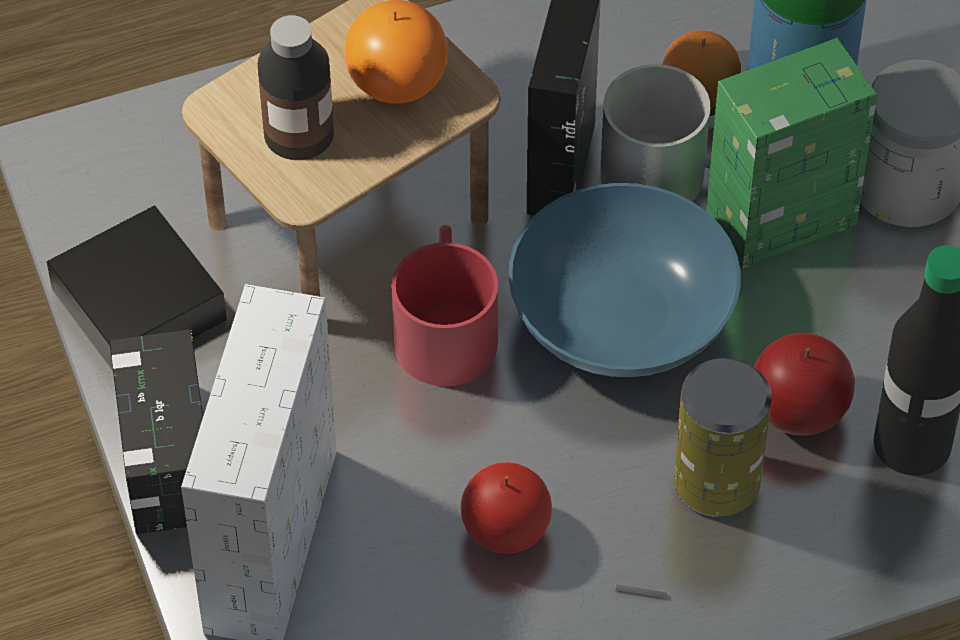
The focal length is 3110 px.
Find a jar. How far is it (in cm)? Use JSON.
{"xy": [914, 145], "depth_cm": 242.2}
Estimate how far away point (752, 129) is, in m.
2.353
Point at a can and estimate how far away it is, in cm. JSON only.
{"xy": [722, 436], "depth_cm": 225.4}
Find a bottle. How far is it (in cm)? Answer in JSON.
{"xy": [295, 91], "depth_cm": 229.2}
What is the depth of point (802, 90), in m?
2.376
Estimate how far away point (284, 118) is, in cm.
231.8
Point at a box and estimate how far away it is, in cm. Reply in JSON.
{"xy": [562, 101], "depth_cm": 239.1}
